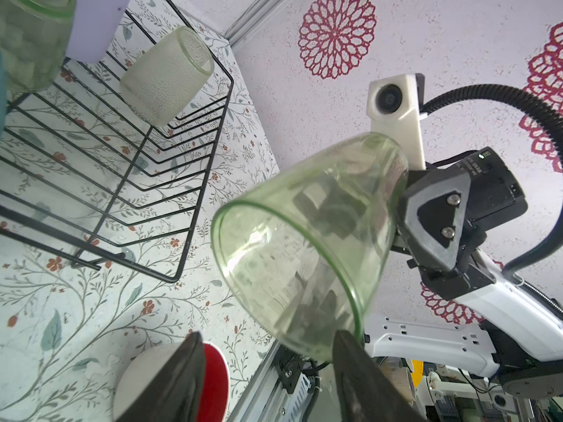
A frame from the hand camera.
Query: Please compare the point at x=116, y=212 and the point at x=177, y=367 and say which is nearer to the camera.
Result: The point at x=177, y=367.
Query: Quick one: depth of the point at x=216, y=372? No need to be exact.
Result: Approx. 259 millimetres.
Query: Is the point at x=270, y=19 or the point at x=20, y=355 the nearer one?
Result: The point at x=20, y=355.
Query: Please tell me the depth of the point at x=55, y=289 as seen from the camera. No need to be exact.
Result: Approx. 216 millimetres.
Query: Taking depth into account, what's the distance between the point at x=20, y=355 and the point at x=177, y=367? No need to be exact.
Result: Approx. 230 millimetres.
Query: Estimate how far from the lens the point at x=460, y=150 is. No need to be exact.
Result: Approx. 591 millimetres.
